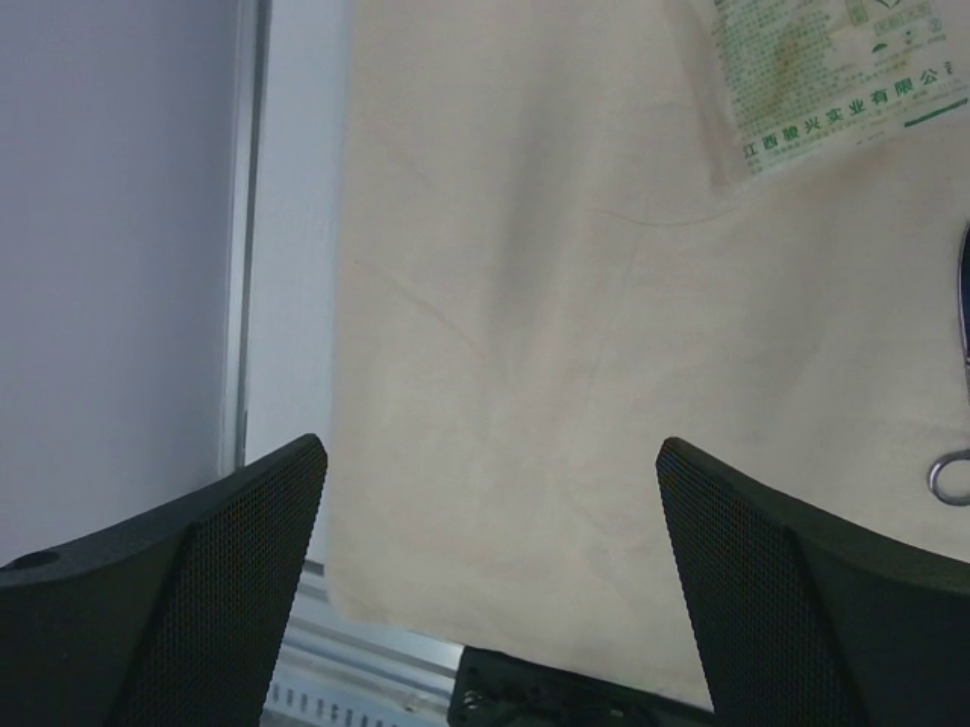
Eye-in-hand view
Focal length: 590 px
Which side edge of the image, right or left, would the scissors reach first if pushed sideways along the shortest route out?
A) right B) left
A

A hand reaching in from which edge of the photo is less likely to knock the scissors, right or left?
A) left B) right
A

